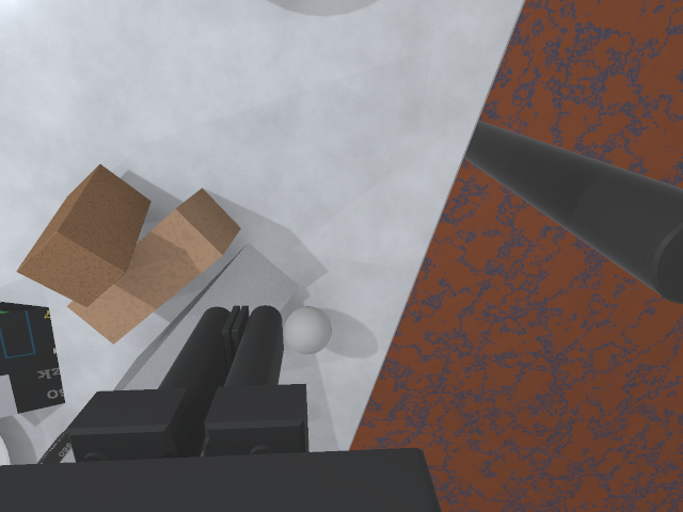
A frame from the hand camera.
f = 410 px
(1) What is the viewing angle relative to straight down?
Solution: 24°
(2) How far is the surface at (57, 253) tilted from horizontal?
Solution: 18°
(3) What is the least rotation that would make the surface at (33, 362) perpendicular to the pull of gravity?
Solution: 30°
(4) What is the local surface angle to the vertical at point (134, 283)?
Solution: 90°
